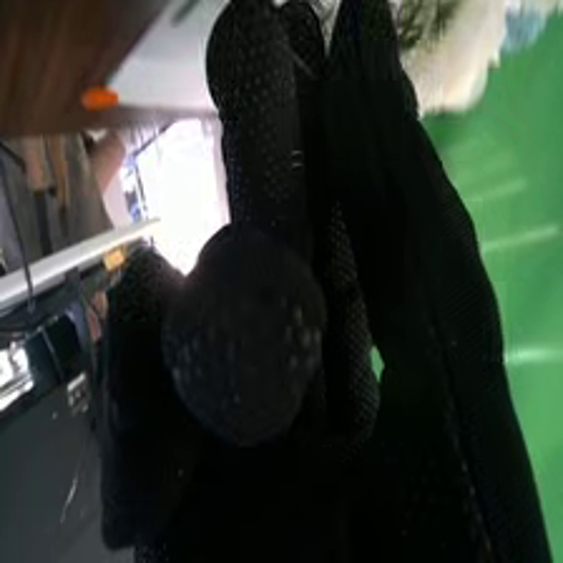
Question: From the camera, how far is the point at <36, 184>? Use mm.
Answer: 454 mm

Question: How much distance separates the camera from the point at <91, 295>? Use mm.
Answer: 440 mm

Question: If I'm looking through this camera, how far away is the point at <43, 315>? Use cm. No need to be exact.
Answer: 41 cm

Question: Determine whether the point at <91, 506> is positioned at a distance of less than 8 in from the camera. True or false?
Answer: false

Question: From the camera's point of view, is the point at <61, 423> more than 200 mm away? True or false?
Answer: true

